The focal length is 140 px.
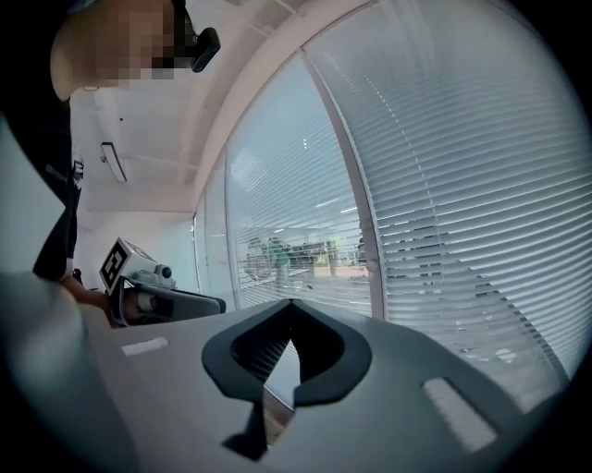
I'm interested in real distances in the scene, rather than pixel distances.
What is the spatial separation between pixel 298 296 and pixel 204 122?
2922mm

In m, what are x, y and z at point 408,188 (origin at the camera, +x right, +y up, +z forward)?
(0.313, 0.123, 0.319)

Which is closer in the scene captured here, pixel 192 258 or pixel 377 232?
pixel 377 232

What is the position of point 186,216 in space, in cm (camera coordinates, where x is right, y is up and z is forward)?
(-284.6, 42.7, 310.2)

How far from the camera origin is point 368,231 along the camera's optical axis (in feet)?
1.336

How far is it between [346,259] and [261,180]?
678 mm

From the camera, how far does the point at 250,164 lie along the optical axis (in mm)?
941

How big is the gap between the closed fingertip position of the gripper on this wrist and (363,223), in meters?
0.394

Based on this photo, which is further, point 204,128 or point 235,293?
point 204,128

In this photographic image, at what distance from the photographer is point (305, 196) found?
591 millimetres

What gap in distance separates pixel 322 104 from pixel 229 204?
1.028m

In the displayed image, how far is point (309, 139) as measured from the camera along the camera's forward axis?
0.569 meters

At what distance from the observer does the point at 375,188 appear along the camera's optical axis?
0.384 meters

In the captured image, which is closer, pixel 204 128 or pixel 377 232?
pixel 377 232

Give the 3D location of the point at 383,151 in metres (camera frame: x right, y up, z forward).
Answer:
(0.272, 0.252, 0.359)

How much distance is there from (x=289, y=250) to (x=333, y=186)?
1.133 ft

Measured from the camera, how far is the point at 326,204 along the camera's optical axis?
0.522 metres

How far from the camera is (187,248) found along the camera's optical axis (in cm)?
300.2

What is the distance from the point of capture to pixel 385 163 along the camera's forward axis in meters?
0.358

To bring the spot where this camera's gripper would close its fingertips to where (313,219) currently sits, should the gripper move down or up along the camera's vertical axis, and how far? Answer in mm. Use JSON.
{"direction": "up", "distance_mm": 108}

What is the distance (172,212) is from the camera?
9.560 ft

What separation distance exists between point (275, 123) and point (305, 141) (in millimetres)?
360

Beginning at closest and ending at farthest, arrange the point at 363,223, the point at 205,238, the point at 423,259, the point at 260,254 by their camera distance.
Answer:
the point at 423,259 < the point at 363,223 < the point at 260,254 < the point at 205,238

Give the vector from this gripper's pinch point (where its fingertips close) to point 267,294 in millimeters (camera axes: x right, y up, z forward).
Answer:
(-158, -309, 675)

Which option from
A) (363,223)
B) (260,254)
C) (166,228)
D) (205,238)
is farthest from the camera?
(166,228)

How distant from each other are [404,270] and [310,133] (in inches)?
25.79

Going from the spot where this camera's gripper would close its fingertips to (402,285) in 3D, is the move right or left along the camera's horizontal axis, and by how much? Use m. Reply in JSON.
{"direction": "right", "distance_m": 0.308}
